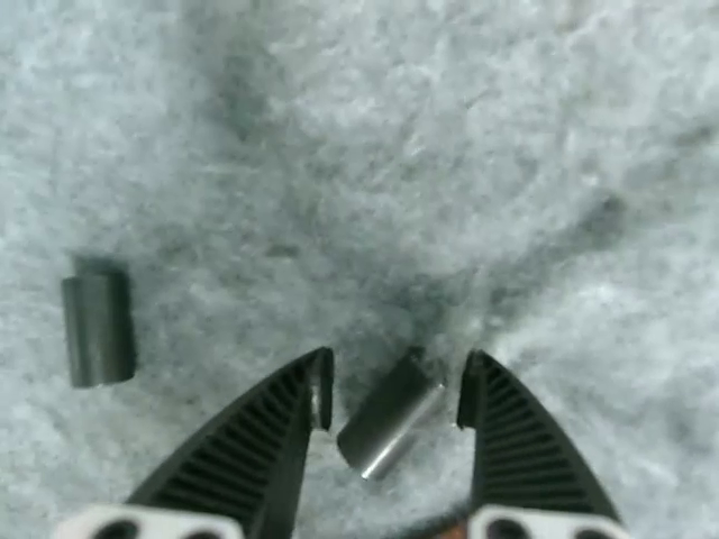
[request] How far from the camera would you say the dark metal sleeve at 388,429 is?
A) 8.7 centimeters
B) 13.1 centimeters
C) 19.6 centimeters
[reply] B
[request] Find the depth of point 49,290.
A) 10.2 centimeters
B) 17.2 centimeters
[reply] B
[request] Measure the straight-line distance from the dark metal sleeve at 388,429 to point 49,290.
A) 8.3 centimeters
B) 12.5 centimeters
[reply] B
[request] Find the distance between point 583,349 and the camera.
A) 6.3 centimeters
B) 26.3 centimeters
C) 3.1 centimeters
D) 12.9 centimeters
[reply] D
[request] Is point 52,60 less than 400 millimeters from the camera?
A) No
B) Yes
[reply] B
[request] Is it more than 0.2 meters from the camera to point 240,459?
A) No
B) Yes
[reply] A
